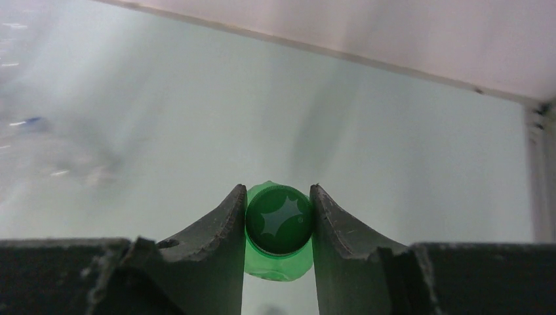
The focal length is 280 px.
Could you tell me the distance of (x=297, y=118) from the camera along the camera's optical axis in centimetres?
45.6

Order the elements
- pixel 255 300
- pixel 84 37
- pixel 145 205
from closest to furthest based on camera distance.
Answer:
pixel 255 300 → pixel 145 205 → pixel 84 37

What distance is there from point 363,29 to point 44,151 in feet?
1.74

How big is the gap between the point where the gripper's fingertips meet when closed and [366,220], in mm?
279

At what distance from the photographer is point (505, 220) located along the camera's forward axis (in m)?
0.40

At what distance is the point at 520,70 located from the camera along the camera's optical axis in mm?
457

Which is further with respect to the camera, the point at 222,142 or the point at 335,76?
the point at 335,76

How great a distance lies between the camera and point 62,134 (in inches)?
16.76

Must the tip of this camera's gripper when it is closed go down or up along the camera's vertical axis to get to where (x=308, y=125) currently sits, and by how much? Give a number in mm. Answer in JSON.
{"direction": "up", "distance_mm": 70}

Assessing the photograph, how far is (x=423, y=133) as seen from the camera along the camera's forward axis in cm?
45.3

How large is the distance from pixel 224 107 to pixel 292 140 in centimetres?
12.4

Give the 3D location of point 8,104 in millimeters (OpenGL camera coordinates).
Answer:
(-430, 84, -442)

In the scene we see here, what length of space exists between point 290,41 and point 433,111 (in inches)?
11.13

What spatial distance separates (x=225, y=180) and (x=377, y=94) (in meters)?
0.29

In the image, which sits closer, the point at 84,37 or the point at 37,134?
the point at 37,134

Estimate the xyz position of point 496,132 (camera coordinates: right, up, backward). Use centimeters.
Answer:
(35.5, 4.1, -45.9)

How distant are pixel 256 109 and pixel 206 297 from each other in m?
0.41

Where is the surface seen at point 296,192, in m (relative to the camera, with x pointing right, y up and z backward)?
(0.007, -0.015, -0.121)

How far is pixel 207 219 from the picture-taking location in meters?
0.10

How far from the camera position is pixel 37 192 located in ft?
1.28

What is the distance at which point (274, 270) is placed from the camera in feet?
0.47

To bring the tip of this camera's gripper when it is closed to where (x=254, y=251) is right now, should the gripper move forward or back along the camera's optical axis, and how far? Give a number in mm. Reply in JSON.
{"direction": "back", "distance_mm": 21}

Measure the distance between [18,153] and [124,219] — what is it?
0.637 ft

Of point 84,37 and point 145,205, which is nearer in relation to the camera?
point 145,205

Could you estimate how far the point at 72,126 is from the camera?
17.07 inches

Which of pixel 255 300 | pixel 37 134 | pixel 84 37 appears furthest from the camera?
pixel 84 37

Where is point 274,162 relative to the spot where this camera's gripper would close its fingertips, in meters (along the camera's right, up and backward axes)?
(-0.008, 0.011, -0.273)
